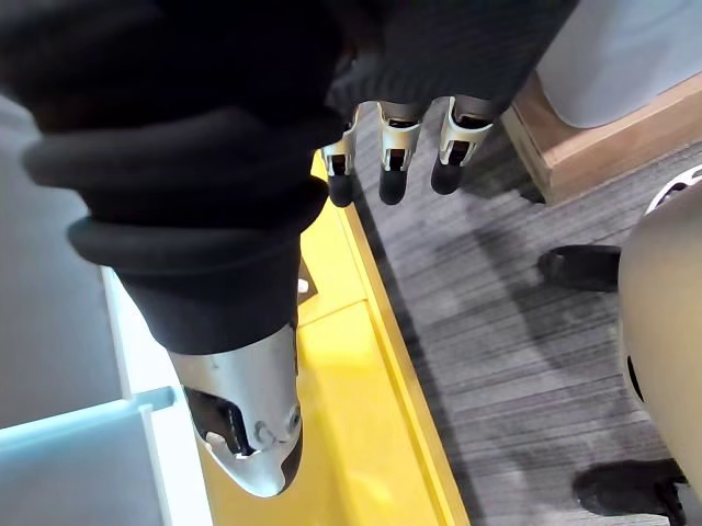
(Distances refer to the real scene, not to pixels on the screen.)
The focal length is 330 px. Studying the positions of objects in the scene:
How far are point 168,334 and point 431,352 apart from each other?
0.64 m

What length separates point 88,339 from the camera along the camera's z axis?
88.2cm

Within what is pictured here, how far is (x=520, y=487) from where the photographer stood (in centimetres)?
56.1

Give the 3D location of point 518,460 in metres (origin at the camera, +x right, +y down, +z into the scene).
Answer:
(0.299, 0.318, 0.566)

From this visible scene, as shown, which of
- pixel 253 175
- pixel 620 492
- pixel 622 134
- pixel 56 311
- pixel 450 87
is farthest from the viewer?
pixel 56 311

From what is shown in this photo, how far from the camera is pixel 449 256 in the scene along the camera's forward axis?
64.9 cm

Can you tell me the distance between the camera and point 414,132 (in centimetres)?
15.3

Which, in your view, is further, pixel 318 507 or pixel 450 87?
pixel 318 507

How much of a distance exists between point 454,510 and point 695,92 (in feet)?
1.83

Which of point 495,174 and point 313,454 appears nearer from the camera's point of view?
point 313,454

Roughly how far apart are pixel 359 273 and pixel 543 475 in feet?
1.49

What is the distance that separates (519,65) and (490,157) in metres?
0.63

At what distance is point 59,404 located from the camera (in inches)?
30.53

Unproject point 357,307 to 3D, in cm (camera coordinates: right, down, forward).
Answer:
(2.1, 4.9, 49.9)

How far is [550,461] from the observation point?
1.783 feet

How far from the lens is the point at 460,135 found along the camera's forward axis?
0.13m

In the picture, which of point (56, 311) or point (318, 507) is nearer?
point (318, 507)

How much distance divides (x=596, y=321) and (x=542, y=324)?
0.07 metres

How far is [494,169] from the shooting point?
617 millimetres

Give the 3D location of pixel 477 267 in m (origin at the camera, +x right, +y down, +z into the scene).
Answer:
(0.251, -0.013, 0.620)

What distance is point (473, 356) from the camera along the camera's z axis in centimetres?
61.4

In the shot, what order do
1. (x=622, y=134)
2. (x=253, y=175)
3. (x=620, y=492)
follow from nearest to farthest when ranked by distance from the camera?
(x=253, y=175) → (x=622, y=134) → (x=620, y=492)

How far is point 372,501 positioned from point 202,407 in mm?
490
